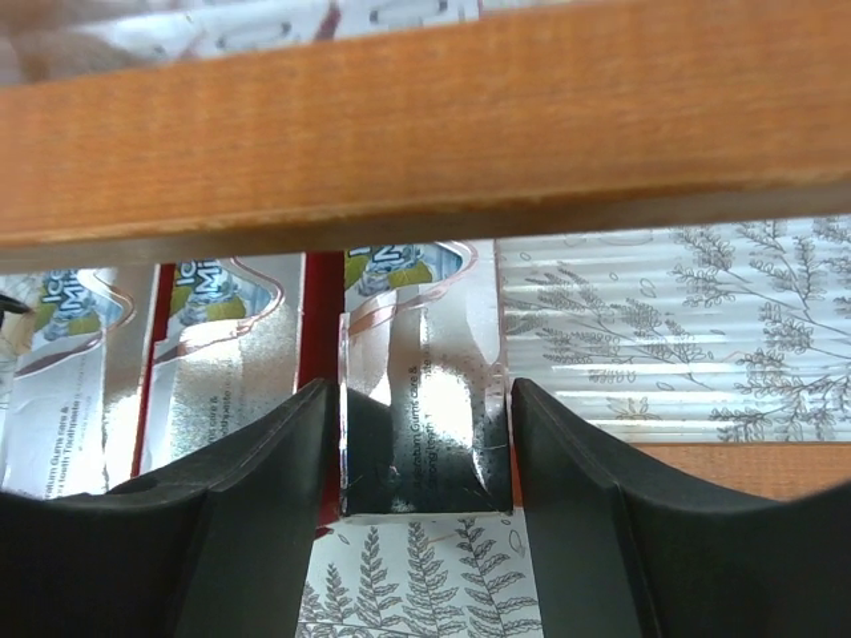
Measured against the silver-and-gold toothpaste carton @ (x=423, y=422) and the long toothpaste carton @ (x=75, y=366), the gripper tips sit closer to the silver-and-gold toothpaste carton.
